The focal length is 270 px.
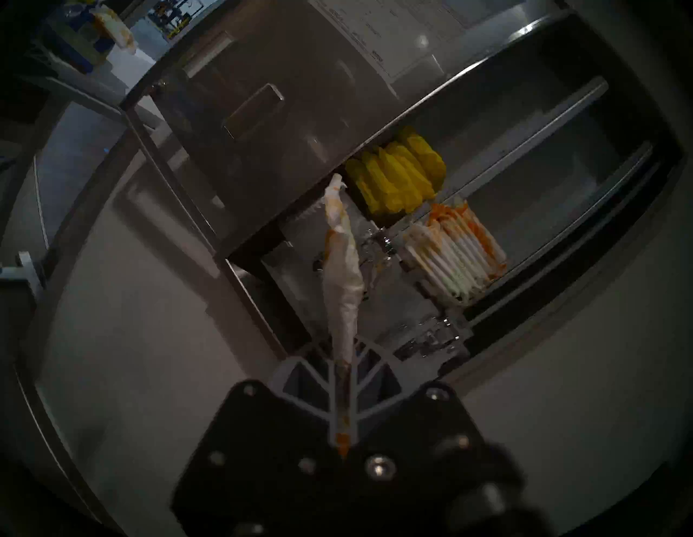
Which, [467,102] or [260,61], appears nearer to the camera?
[260,61]

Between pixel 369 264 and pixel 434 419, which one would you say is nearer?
pixel 434 419

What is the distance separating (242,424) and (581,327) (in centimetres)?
42.2

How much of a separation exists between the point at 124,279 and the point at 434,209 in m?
0.53

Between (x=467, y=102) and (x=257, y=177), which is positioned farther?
(x=467, y=102)

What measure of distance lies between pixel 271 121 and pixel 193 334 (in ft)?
1.13

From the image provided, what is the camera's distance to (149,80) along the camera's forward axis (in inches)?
13.11

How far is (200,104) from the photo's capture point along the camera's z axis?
0.33m

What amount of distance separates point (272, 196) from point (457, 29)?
33.2 cm

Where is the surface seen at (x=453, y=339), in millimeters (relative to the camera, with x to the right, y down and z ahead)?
(125, 83, 289)

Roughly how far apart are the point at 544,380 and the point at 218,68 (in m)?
0.62

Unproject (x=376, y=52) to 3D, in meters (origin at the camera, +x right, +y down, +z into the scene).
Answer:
(0.044, -0.274, 0.303)

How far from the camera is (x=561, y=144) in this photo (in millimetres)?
350

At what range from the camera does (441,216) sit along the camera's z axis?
0.29m

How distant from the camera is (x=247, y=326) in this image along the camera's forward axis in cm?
39.0

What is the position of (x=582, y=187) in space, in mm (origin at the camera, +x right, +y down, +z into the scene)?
(370, -122, 345)

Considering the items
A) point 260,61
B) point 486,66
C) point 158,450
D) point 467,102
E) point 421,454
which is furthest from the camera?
point 158,450

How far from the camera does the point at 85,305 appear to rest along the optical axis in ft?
1.51

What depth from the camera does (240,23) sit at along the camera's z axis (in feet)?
1.02

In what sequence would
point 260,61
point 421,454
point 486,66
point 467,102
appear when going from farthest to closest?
1. point 467,102
2. point 260,61
3. point 486,66
4. point 421,454

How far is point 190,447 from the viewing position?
406 mm

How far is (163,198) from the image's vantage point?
1.392 feet

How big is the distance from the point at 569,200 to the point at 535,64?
240 mm
